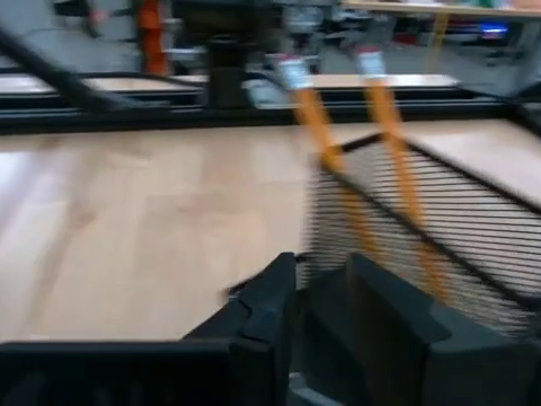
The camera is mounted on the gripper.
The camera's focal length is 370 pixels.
From where the camera sits, does the spot at pixel [49, 223] lie nearer than the spot at pixel [349, 20]?
(A) No
(B) Yes
-> (B) Yes
Could you estimate how far the spot at pixel [6, 281] is from the camera?
(A) 38 cm
(B) 23 cm
(C) 14 cm
-> (B) 23 cm
how far is it the spot at pixel [460, 107] to the spot at pixel [349, 20]
(A) 174 cm
(B) 44 cm
(C) 345 cm
(D) 88 cm
-> (C) 345 cm
Verify: the spot at pixel [514, 199] has smaller depth from the camera than the spot at pixel [520, 150].
(A) Yes
(B) No
-> (A) Yes
How far is the spot at pixel [52, 291] from where the picture was taken?
(A) 32 cm
(B) 23 cm
-> (B) 23 cm
does the camera sit more than 90 cm from the spot at pixel [460, 107]
(A) No
(B) Yes
-> (A) No
